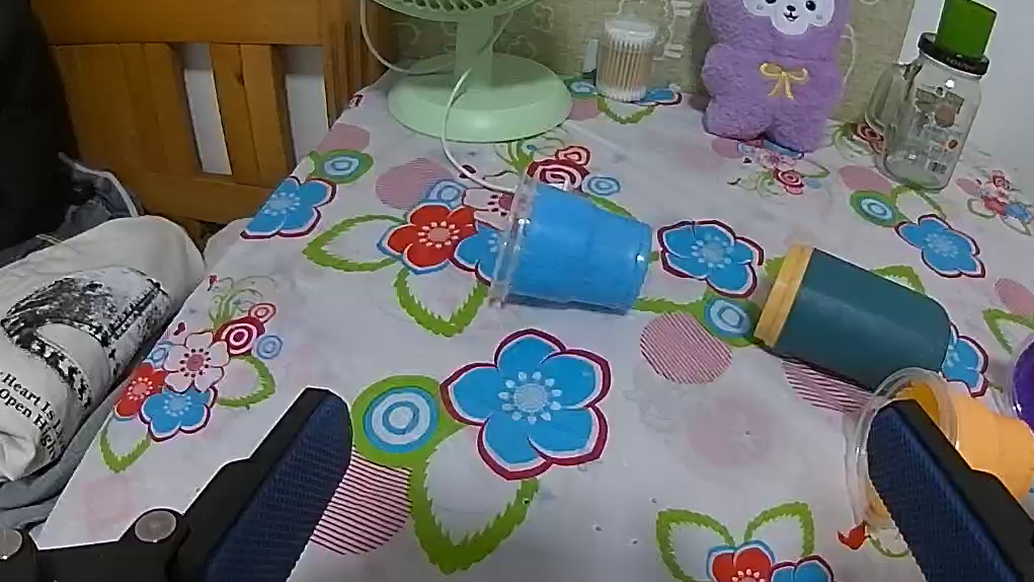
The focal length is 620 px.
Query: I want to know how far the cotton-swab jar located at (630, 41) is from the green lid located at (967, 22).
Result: 32.6 cm
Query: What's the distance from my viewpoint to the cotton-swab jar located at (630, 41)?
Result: 59.7 cm
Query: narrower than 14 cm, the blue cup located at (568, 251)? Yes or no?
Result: Yes
